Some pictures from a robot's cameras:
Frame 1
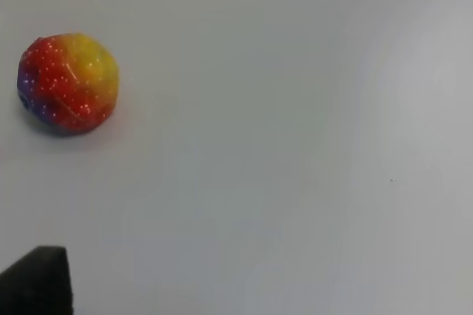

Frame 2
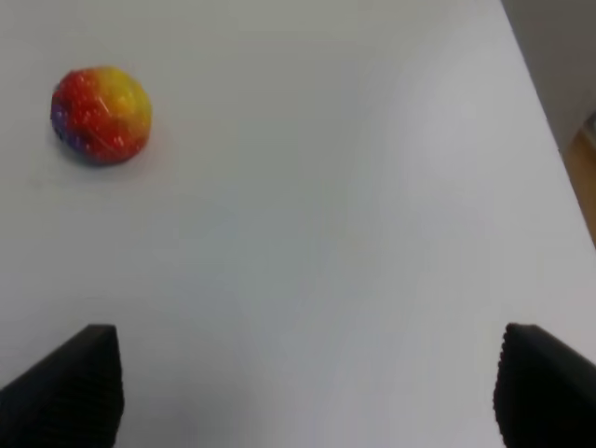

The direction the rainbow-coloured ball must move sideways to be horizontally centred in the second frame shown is right.
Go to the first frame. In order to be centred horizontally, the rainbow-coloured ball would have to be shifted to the right.
